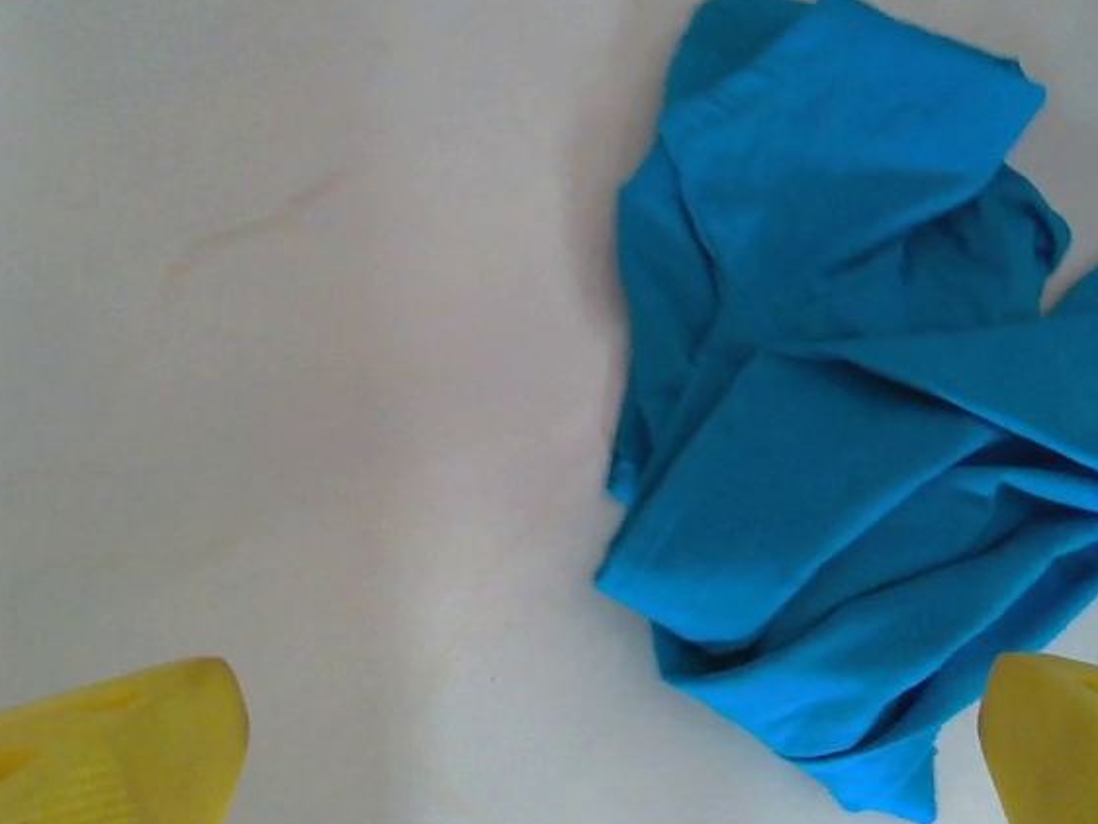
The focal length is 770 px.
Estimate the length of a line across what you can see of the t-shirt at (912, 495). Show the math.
Actual size: about 28.3 cm
Opposite edges: (895, 815), (938, 36)
Size in pixels = sqrt((938 - 895)^2 + (815 - 36)^2) = 780 px
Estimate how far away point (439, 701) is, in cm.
25.6
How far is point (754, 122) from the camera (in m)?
0.306
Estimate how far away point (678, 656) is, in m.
0.241
